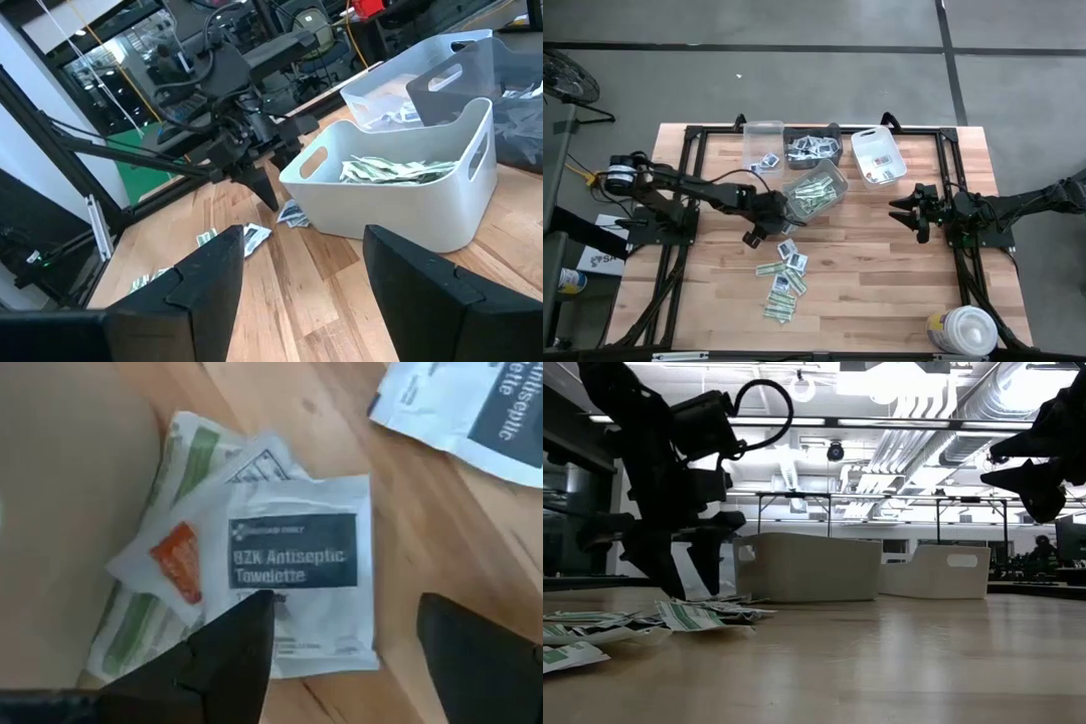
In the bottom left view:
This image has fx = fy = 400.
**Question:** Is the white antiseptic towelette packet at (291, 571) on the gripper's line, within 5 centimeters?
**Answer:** Yes.

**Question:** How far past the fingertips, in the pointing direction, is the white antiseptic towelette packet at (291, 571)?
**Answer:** 0.7 centimeters.

